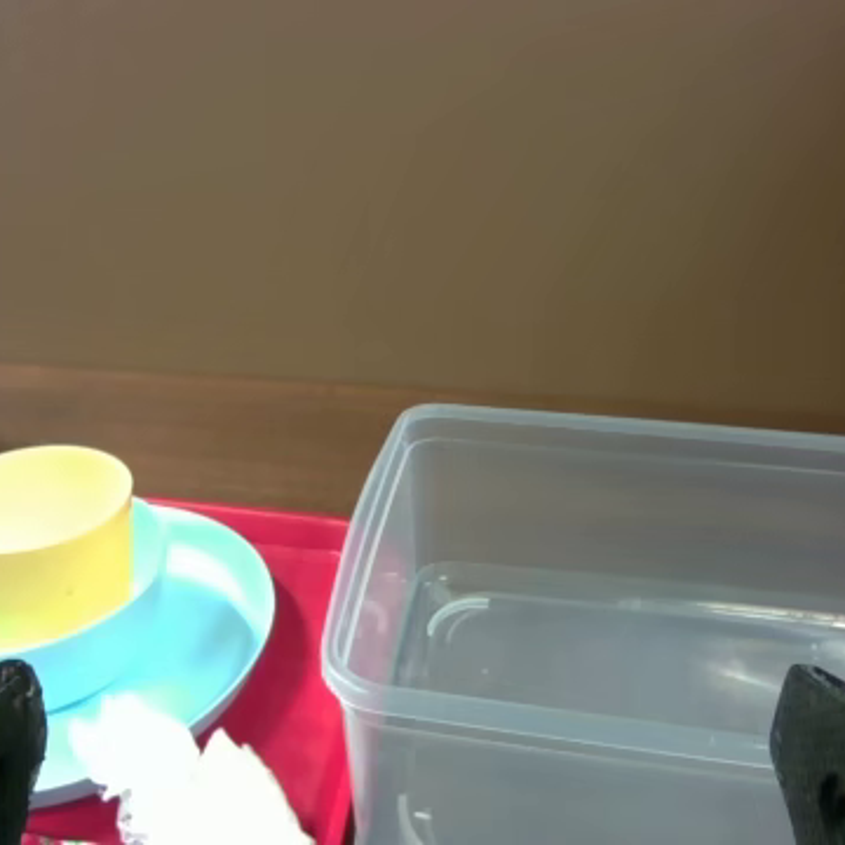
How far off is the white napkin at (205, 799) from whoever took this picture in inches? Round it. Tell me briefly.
Approximately 10in.
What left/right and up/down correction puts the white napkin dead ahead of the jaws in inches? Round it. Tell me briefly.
Just 3in left and 6in down.
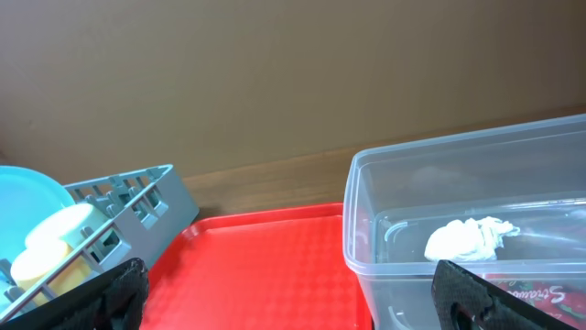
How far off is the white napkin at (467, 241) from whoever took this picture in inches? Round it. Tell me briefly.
Approximately 10in.
